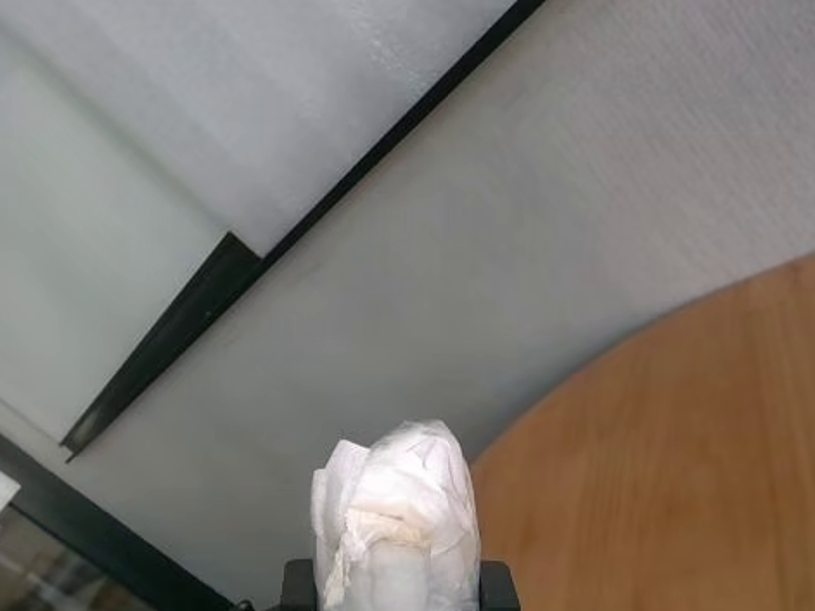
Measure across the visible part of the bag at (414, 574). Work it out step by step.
Real span ≈ 3.6 cm
Endpoints: (318, 585), (478, 568)
Span in the image = √((478 − 318)² + (585 − 568)²) = 161 px
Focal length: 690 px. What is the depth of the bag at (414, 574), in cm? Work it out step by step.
Distance from the camera = focal length × real span ÷ span in the image = 690 × 3.6 ÷ 161 = 15.4 cm
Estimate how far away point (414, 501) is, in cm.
15.1
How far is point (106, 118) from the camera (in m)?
0.66
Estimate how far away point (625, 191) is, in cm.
47.7
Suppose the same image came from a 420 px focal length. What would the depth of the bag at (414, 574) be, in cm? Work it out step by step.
Distance from the camera = focal length × real span ÷ span in the image = 420 × 3.6 ÷ 161 = 9.4 cm
